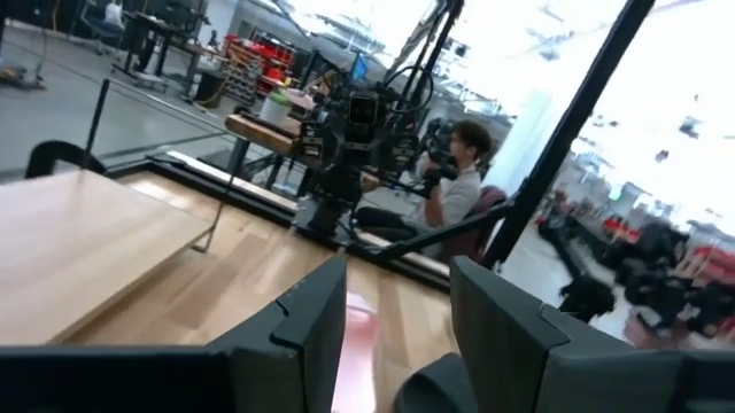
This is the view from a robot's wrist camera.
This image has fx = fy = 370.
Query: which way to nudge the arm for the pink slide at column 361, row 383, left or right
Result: Left.
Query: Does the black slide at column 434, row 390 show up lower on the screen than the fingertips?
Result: Yes.
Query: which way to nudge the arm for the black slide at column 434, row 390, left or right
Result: Right.
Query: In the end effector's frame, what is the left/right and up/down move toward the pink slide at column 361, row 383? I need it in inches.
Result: 0.8 in left, then 9.9 in down.
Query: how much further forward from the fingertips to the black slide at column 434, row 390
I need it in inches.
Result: 8.9 in.
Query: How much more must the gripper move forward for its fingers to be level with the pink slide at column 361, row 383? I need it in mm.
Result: 208 mm.
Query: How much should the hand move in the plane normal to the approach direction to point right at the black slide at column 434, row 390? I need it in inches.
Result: 2.4 in right, then 10.9 in down.
